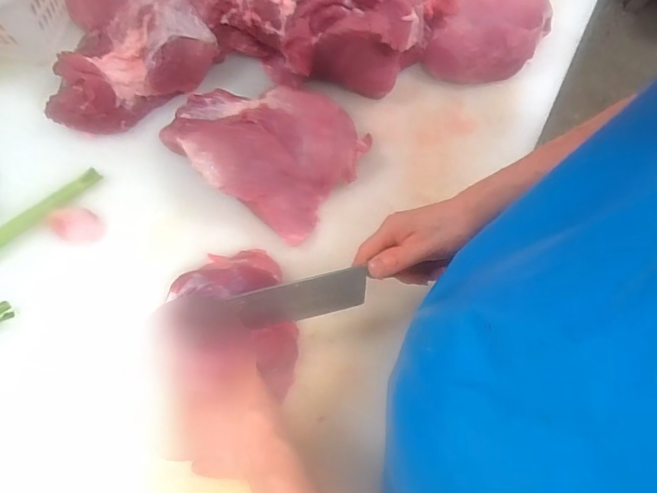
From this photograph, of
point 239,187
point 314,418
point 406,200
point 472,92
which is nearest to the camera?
point 314,418

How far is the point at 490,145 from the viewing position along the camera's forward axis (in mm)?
658

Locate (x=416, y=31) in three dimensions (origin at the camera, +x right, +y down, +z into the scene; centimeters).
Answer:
(11.1, -27.0, 55.9)

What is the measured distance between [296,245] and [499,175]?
265mm

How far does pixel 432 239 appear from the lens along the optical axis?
0.428 meters

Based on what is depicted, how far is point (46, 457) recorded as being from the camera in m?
0.492

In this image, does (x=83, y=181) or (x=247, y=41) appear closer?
(x=83, y=181)

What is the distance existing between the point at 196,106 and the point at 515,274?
505 mm

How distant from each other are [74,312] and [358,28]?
515 mm

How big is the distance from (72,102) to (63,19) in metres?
0.153

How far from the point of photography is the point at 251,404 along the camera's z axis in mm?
435

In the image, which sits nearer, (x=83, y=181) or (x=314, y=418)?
(x=314, y=418)

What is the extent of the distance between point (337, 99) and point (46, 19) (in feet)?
1.439

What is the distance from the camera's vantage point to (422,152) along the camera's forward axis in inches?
25.53

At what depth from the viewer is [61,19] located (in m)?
0.664

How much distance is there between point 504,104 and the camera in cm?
68.7

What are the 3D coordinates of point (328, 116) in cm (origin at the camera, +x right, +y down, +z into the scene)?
(0.0, -17.7, 60.5)

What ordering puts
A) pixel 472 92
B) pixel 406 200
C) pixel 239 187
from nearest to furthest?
pixel 239 187, pixel 406 200, pixel 472 92

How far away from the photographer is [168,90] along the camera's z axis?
2.169 feet

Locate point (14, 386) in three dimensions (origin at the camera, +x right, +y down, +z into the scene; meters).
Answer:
(-0.365, 0.162, 0.516)

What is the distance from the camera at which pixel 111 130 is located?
0.649 m

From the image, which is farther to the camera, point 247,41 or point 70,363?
point 247,41

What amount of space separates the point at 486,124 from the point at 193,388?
551 millimetres
